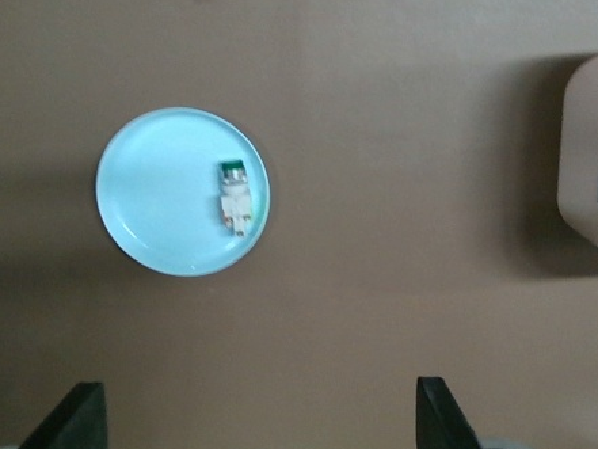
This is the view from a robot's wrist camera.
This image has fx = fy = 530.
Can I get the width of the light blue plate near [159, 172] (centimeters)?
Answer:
Around 18.5 centimeters, I'd say.
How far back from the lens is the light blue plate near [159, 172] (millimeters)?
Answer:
Estimated at 569 millimeters.
